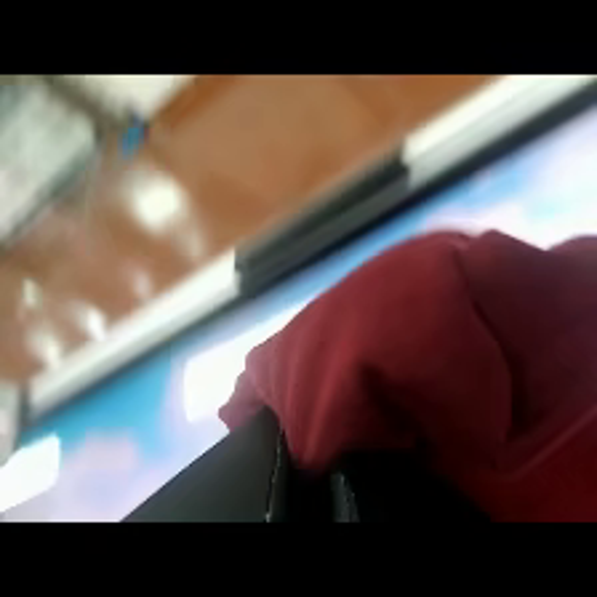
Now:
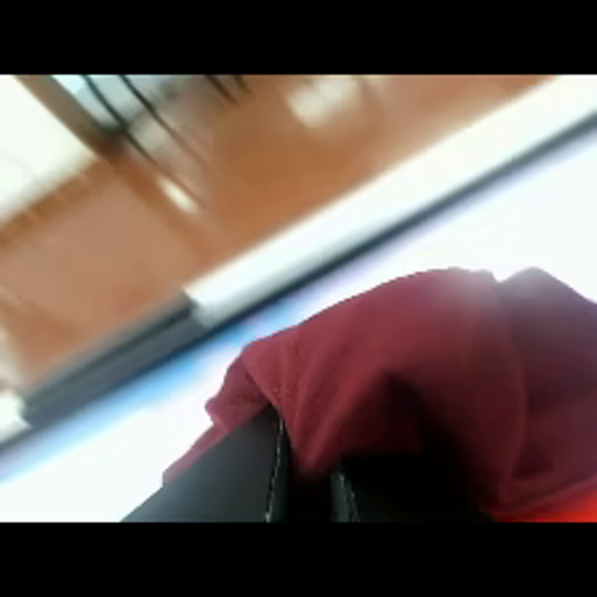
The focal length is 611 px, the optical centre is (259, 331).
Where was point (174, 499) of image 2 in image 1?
on the gripper
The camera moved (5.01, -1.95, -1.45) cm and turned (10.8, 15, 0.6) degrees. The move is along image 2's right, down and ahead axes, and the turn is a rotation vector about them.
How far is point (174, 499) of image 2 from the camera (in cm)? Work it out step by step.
Match in image 1: it moves with the camera, so can't triangulate
Depth by eye ≈ 10.9 cm
